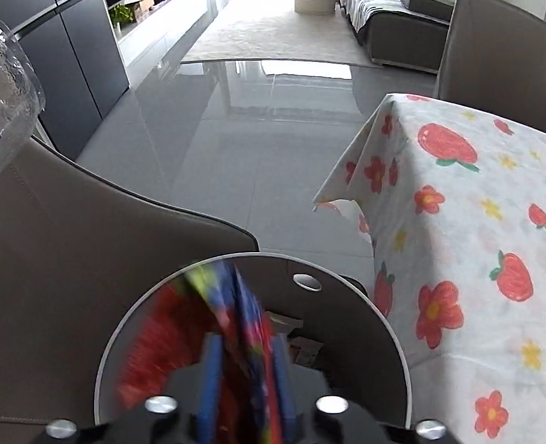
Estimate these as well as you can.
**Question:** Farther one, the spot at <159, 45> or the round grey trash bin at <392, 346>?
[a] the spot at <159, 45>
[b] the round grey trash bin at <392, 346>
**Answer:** [a] the spot at <159, 45>

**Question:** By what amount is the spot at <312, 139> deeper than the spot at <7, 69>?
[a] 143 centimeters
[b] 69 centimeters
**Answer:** [a] 143 centimeters

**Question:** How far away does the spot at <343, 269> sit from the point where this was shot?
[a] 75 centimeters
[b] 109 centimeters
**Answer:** [b] 109 centimeters

